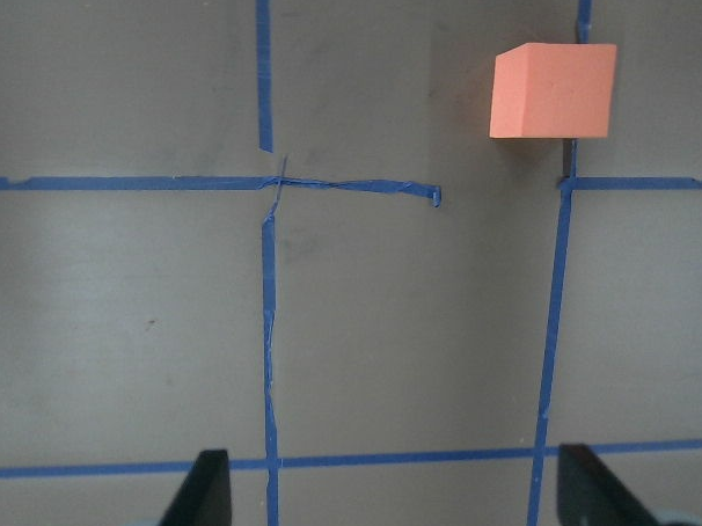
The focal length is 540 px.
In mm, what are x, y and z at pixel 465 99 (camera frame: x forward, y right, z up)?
(408, 86, 124)

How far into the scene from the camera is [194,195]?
0.406m

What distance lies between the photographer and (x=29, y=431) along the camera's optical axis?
43.3cm

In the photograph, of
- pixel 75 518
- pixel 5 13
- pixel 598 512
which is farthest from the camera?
pixel 75 518

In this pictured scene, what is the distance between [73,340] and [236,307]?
0.130 meters

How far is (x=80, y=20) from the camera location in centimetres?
37.5

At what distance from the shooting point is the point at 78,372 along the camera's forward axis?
0.427 meters

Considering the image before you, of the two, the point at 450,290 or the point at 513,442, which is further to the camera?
the point at 513,442

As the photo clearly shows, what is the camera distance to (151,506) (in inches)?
17.96

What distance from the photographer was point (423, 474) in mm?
472

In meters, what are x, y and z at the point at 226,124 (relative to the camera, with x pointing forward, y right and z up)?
(0.397, -0.092, 0.102)

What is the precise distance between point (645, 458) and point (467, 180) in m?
0.307

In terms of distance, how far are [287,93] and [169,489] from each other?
13.39 inches

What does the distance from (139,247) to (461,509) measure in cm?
35.8

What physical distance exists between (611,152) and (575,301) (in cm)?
12.4

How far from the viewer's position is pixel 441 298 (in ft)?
1.443

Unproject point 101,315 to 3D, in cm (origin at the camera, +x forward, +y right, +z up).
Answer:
(41.9, -19.5, -4.1)

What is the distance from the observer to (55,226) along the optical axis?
0.402 metres

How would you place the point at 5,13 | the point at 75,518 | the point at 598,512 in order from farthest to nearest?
the point at 75,518
the point at 5,13
the point at 598,512

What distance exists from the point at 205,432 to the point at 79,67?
0.296 m

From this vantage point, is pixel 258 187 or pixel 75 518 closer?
pixel 258 187

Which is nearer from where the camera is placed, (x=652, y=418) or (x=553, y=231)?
(x=553, y=231)

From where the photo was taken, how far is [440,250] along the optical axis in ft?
1.415
